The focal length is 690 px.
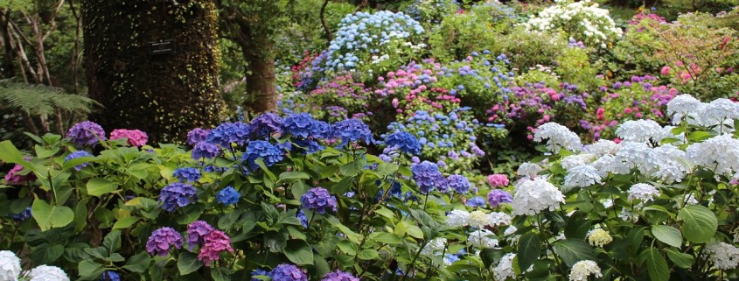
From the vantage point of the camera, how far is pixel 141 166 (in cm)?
230

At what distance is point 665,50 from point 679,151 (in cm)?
616

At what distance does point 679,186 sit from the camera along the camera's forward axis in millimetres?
2088

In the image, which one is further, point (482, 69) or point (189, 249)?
point (482, 69)

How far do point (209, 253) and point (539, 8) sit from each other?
948 cm

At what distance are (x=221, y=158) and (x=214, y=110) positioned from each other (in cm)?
135

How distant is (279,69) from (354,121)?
7010 millimetres

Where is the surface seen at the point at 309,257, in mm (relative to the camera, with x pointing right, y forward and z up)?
(-182, 2080, -354)

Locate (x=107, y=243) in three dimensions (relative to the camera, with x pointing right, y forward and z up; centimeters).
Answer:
(-82, 216, -32)

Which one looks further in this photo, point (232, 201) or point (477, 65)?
point (477, 65)

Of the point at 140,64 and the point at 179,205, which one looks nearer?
the point at 179,205

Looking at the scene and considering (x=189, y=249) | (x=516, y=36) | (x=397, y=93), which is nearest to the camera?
(x=189, y=249)

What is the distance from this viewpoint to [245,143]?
2402 mm

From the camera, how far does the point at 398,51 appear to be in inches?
301

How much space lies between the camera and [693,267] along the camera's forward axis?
7.41 ft

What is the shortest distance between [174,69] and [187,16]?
27cm

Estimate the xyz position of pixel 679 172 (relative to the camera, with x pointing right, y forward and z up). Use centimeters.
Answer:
(95, 211, -10)

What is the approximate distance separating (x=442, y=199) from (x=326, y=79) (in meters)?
5.15

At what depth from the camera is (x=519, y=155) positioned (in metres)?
6.44

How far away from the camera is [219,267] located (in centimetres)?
210

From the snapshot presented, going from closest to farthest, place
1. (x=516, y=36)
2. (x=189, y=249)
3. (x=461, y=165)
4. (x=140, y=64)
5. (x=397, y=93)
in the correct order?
(x=189, y=249) < (x=140, y=64) < (x=461, y=165) < (x=397, y=93) < (x=516, y=36)

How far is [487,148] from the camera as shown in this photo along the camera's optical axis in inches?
248

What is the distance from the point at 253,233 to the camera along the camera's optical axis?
6.97 ft
